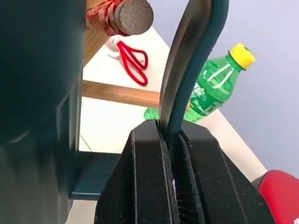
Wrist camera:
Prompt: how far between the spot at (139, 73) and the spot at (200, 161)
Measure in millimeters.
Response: 451

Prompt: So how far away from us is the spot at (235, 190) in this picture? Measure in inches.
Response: 2.6

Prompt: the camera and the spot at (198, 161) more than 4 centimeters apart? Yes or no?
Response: yes

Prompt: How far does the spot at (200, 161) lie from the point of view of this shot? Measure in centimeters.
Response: 7.2

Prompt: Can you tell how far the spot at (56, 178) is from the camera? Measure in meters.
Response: 0.090

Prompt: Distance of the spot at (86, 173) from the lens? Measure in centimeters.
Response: 10.8

